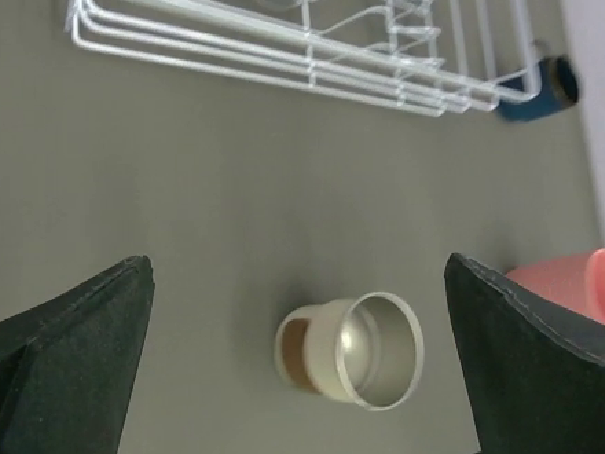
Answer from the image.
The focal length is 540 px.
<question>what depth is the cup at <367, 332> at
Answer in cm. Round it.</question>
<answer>40 cm</answer>
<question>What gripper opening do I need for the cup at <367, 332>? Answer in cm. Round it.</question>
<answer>7 cm</answer>
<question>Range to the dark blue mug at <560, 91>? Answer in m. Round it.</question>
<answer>0.60 m</answer>
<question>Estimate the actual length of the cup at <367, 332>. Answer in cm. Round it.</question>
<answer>11 cm</answer>
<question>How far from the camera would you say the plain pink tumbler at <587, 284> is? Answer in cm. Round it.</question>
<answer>50 cm</answer>
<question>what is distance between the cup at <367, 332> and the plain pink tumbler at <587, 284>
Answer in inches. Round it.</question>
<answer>9 in</answer>
